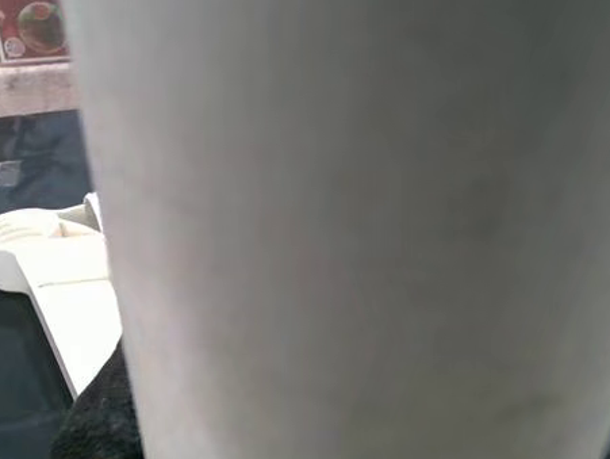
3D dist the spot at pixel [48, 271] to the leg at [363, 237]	333 millimeters
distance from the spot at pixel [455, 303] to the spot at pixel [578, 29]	22 millimeters
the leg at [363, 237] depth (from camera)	45 millimeters
